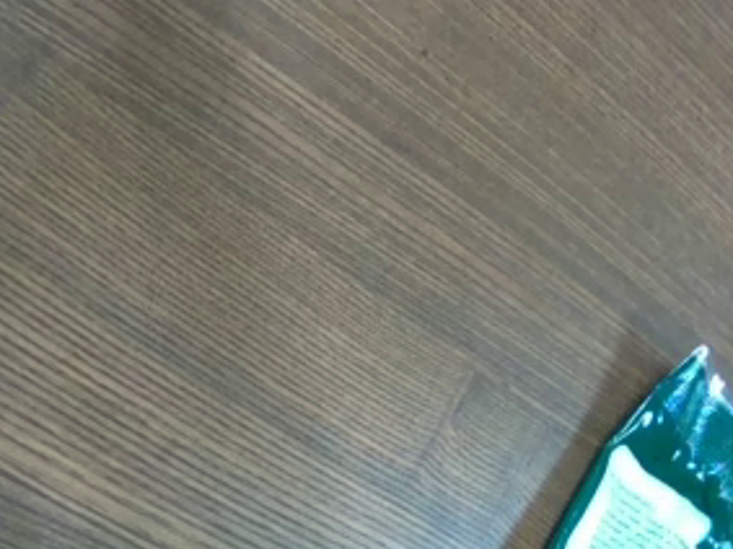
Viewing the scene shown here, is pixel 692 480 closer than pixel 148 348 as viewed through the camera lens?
No

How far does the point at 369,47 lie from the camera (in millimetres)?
264

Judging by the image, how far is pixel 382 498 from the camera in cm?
26.5

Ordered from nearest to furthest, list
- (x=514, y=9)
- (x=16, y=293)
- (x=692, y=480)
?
(x=16, y=293) → (x=514, y=9) → (x=692, y=480)

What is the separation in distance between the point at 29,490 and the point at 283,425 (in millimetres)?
74

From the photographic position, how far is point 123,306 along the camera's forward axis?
0.227 meters

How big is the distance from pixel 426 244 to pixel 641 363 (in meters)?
0.102

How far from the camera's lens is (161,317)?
0.232 meters

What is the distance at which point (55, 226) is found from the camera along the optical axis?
21.9 cm

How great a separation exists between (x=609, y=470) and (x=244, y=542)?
136mm

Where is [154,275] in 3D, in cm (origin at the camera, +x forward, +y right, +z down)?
(23.1, -6.0, 0.0)

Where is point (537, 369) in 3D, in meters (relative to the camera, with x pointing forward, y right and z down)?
(0.294, 0.058, 0.033)

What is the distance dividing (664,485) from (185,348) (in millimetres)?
185

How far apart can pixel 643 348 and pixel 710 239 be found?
5.3cm

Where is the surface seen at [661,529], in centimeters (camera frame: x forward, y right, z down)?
(30.9, 10.6, 9.2)

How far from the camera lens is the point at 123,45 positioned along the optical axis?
0.228 meters

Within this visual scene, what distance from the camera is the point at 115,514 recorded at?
0.741 feet

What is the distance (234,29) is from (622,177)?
0.499 ft

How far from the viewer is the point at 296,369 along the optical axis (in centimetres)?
25.2

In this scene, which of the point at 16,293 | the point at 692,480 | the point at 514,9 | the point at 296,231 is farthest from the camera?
the point at 692,480

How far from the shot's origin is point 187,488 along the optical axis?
235 mm

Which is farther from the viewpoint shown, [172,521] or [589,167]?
[589,167]

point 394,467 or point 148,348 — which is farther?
point 394,467
